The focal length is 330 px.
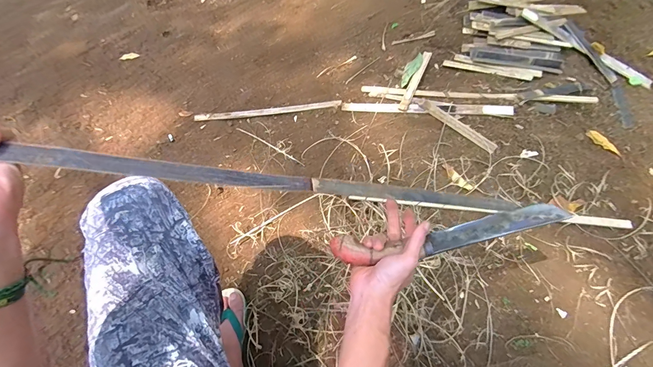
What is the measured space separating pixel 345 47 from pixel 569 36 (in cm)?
71.1

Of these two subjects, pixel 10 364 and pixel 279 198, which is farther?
pixel 279 198

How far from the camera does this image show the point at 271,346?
2.348 ft

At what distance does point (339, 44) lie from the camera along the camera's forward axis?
3.914ft

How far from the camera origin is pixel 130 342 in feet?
1.376

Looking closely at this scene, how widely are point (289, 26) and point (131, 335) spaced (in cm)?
120.1

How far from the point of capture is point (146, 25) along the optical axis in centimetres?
134.6

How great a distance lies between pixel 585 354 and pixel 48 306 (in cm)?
124.0

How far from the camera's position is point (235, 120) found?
1060 millimetres

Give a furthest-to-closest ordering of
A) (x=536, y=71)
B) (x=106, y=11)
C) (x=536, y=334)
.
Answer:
(x=106, y=11) > (x=536, y=71) > (x=536, y=334)

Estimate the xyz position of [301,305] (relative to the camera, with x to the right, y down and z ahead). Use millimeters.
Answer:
(-57, 281, 755)

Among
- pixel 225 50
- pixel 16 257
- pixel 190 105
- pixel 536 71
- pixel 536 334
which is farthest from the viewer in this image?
pixel 225 50

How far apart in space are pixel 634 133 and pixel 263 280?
3.771 feet

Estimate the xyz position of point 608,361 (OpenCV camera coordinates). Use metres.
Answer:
(0.604, 0.381, 0.702)

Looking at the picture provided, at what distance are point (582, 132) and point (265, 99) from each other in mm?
973

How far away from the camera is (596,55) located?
3.430 ft

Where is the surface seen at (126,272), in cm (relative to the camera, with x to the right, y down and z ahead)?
(-25.9, 11.6, 42.6)

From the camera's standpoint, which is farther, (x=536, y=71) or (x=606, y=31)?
(x=606, y=31)

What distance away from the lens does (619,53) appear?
1.111 m

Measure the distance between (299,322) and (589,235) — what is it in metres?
0.758

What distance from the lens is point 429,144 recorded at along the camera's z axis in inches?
37.03

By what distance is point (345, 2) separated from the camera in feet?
4.371

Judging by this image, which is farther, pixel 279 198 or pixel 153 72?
pixel 153 72
